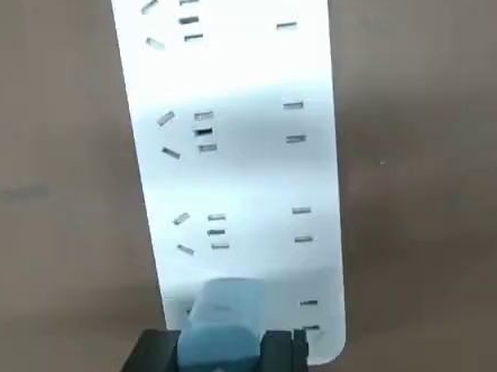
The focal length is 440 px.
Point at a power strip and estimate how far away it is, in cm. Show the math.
Location: (224, 40)
Edges: (138, 157), (334, 146)
Size in pixels = √((334 − 138)² + (157 − 146)²) = 196 px
Real size ≈ 7.9 cm
Distance from the camera = focal length × real size / size in pixels = 440 × 7.9 / 196 = 17.7 cm
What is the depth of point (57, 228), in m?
0.210
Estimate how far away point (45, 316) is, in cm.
22.4
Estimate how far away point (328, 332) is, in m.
0.191
